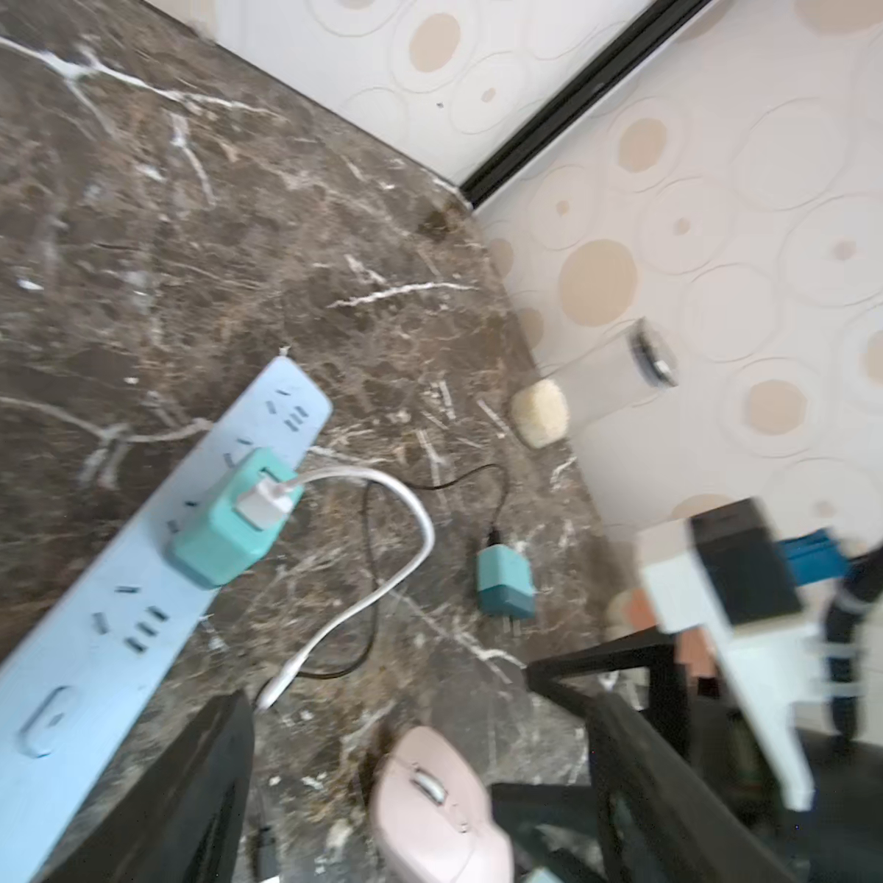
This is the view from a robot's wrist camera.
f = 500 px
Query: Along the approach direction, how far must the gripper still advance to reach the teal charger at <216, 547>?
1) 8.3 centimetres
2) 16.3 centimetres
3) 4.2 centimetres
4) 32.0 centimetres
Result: 1)
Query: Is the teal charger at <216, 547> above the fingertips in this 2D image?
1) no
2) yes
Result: 2)
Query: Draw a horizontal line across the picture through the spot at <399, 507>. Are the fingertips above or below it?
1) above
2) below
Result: 2)
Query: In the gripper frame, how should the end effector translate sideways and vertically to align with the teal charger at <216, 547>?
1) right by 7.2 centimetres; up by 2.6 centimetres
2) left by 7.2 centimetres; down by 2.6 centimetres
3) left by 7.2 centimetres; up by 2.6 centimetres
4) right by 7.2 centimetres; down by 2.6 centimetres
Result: 2)
